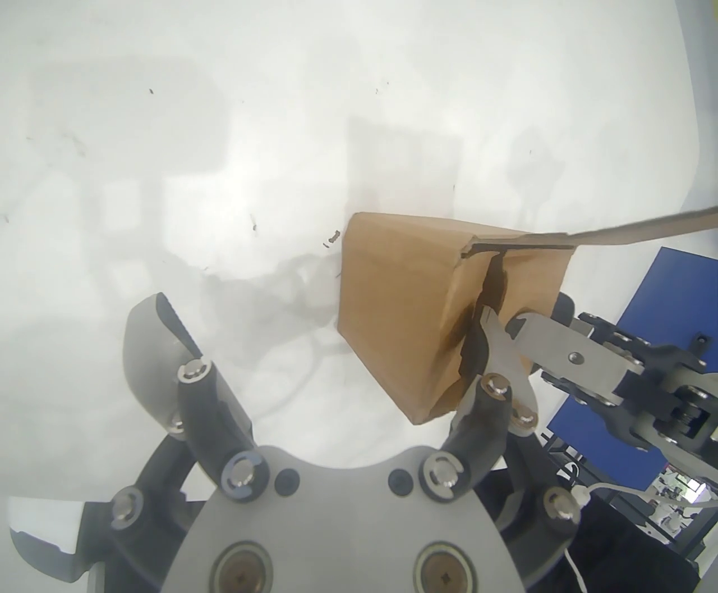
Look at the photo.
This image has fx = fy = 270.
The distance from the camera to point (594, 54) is 18.6 cm.
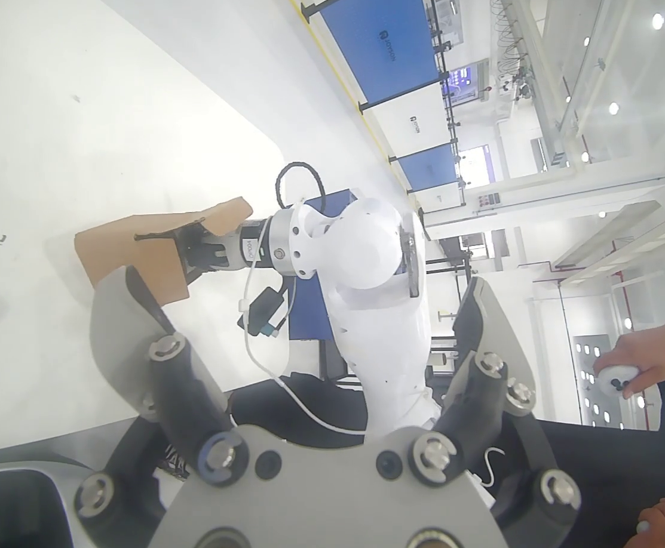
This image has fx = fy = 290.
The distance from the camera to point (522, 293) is 672.3 cm.
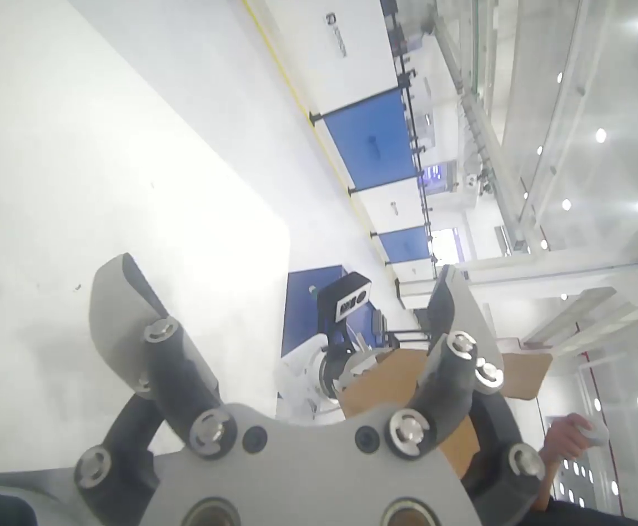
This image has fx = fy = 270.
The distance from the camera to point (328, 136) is 342.3 cm.
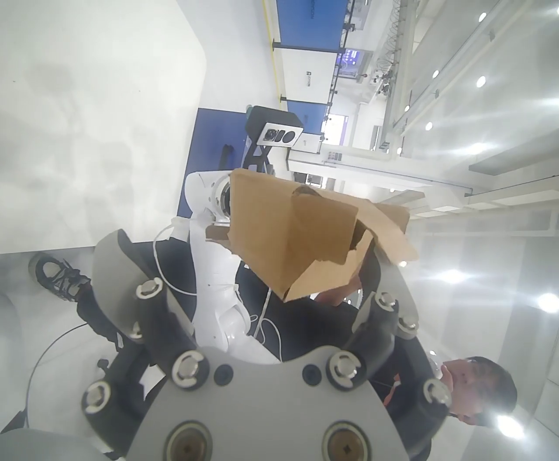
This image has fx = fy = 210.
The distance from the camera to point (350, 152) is 597.6 cm.
